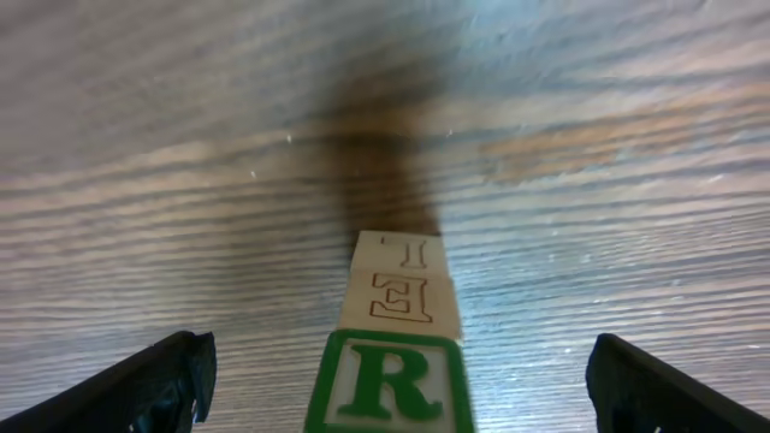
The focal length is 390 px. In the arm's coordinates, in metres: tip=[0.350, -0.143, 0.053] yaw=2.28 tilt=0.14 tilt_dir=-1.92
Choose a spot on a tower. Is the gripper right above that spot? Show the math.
Tower: at (391, 350)
Going straight down, the gripper lands at: (394, 256)
Offset right in the image: about 0.002 m
Offset up in the image: about 0.009 m, ignoring height (the point only appears below the landing spot because of the viewpoint)
Image right, in the arm's axes = (cos(yaw), sin(yaw)) = (cos(2.28), sin(2.28)) = (-0.651, 0.759)
Image up, in the arm's axes = (-sin(yaw), cos(yaw)) = (-0.759, -0.651)
Move = offset right * image right + offset up * image up = 0.002 * (-0.651, 0.759) + 0.009 * (-0.759, -0.651) = (-0.008, -0.004) m
Target = tip + move = (0.350, -0.143) + (-0.008, -0.004) = (0.342, -0.147) m
Distance to move = sqrt((-0.008)^2 + (-0.004)^2) = 0.009 m
Lined up (within 0.02 m)? 0.009 < 0.02, so yes
